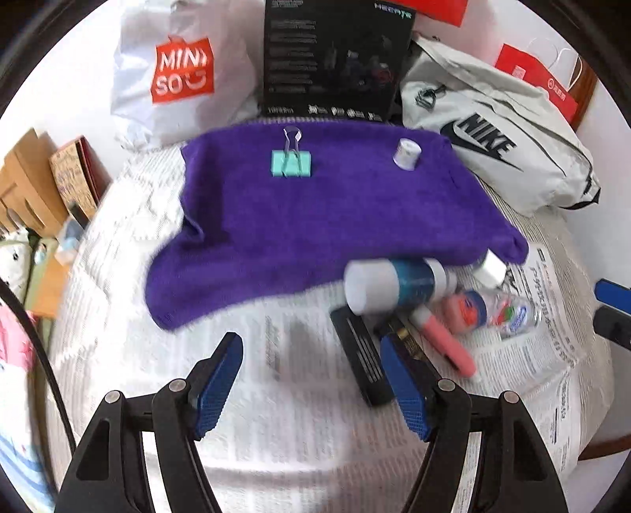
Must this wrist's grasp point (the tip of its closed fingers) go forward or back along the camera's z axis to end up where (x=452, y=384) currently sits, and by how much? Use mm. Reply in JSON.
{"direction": "back", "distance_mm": 61}

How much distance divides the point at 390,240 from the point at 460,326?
0.102m

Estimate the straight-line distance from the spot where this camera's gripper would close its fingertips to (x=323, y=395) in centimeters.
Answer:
5.3

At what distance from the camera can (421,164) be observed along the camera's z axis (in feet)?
0.954

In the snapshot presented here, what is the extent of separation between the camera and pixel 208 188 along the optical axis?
21.4 cm

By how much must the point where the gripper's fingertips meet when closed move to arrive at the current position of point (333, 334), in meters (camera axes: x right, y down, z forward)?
(0.016, 0.010, 0.044)

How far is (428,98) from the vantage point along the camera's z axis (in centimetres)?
27.8

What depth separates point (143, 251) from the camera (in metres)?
0.194

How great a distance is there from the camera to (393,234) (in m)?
0.221

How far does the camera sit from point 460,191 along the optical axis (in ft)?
0.862

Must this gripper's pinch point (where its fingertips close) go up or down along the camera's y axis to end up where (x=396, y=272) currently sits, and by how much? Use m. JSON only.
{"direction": "up", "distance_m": 0.036}

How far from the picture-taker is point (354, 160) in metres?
0.276

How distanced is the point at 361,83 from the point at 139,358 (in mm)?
438

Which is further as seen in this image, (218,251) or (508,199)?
(508,199)

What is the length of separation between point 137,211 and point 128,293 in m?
0.110

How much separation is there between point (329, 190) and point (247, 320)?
0.156 metres

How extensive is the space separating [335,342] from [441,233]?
0.162m

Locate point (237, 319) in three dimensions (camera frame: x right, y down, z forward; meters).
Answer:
(-0.056, 0.034, 0.174)

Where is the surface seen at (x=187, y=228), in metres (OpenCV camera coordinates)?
(-0.097, -0.035, 0.170)

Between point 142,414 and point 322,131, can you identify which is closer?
point 142,414

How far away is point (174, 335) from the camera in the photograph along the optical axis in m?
0.161

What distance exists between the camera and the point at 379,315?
184 mm

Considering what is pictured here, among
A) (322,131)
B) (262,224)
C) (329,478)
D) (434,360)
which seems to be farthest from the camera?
(322,131)

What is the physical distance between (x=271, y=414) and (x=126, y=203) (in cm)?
28.8

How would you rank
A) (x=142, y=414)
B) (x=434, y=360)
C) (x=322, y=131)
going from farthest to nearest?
1. (x=322, y=131)
2. (x=434, y=360)
3. (x=142, y=414)

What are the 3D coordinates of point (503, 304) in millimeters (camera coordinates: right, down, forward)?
(165, 26, 160)
